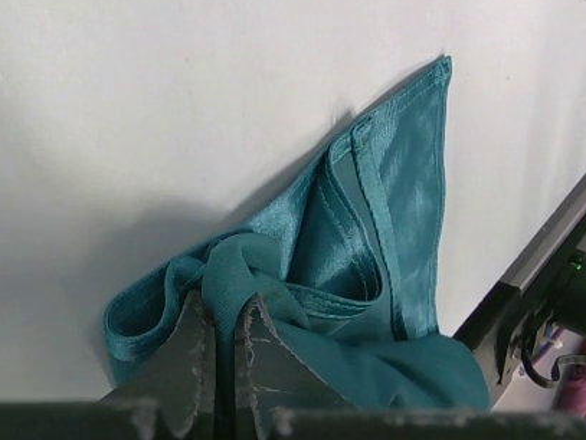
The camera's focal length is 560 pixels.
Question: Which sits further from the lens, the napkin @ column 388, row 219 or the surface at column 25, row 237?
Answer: The napkin @ column 388, row 219.

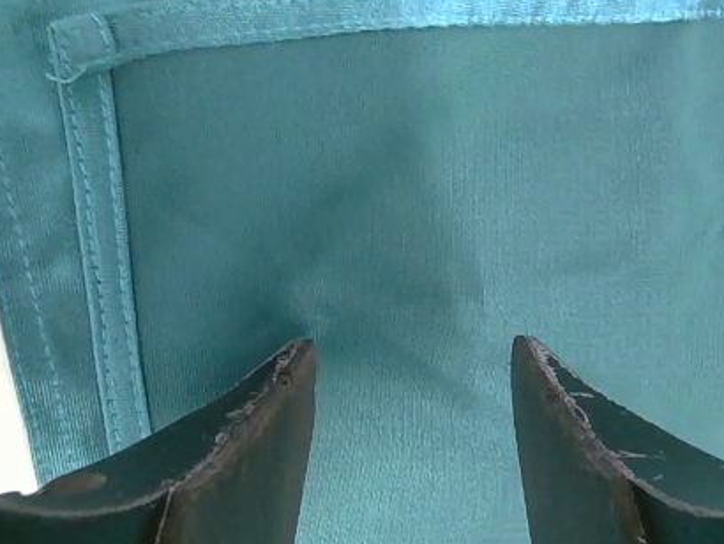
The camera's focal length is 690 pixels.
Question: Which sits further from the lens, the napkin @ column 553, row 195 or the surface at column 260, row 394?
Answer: The napkin @ column 553, row 195.

